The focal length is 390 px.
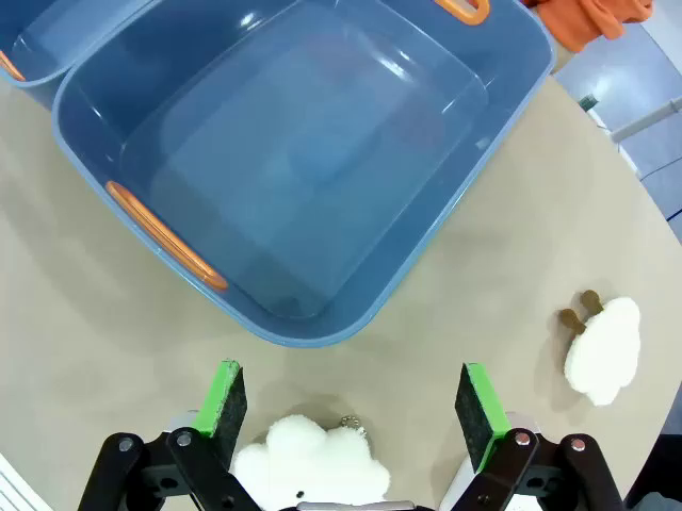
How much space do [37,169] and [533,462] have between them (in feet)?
1.11

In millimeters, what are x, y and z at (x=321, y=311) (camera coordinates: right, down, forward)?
(-13, 30, 234)

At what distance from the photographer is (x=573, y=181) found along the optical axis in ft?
0.97

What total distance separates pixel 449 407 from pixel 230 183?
215 millimetres

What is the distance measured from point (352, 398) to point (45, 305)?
227 millimetres

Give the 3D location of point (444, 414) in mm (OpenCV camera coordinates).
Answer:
(73, 108, 253)

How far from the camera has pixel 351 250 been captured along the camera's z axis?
9.64 inches

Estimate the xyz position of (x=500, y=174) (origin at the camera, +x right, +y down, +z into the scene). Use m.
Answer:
(0.125, -0.070, 0.283)

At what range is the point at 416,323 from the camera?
0.844ft

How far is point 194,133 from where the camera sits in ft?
0.79

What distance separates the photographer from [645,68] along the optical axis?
158.5cm

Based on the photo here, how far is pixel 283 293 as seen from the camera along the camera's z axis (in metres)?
0.23

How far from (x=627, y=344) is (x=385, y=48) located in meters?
0.31

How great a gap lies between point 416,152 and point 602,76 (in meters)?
1.97

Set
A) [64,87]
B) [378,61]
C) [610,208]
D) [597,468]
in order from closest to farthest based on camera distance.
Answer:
[597,468]
[64,87]
[378,61]
[610,208]

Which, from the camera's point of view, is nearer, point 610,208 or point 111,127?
point 111,127

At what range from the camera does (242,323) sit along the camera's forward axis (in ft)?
0.49

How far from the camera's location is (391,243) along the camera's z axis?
0.22 m

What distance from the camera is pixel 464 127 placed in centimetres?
27.1

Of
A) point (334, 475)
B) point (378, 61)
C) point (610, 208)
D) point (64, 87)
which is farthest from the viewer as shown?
point (610, 208)

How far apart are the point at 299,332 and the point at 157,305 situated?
0.387ft

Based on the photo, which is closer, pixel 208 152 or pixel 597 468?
pixel 597 468

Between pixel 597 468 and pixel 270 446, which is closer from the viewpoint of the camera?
pixel 597 468
